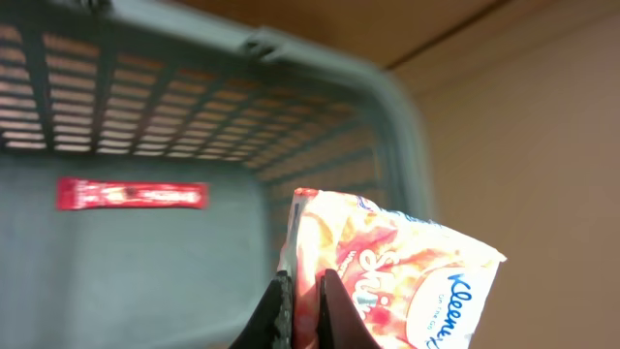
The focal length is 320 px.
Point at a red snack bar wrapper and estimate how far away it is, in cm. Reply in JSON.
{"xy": [84, 194], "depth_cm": 33.8}
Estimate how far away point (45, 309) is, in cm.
30.4
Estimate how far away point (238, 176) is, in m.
0.452
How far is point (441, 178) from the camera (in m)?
0.543
